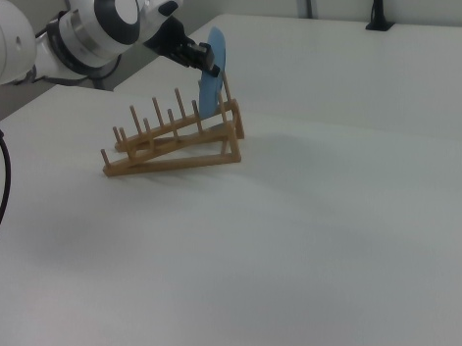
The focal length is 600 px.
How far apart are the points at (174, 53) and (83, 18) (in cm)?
24.7
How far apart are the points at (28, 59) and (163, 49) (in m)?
0.357
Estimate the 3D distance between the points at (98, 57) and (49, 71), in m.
0.076
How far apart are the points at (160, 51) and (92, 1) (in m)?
0.196
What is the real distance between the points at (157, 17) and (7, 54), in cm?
35.8
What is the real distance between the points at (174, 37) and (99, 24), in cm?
19.4
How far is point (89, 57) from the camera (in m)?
0.931
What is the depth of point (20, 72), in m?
0.744
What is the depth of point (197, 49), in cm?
109.7
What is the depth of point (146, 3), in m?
1.012
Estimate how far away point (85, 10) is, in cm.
90.0
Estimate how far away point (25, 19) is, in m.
0.733
